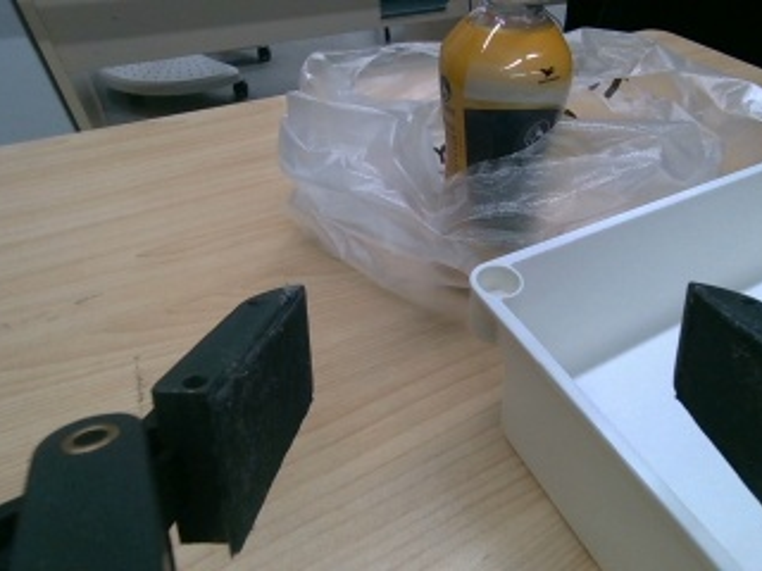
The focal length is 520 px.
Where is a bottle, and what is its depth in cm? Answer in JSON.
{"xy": [506, 86], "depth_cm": 20.7}
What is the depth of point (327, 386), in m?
0.243
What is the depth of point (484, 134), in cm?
22.1
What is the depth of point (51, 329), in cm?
26.1
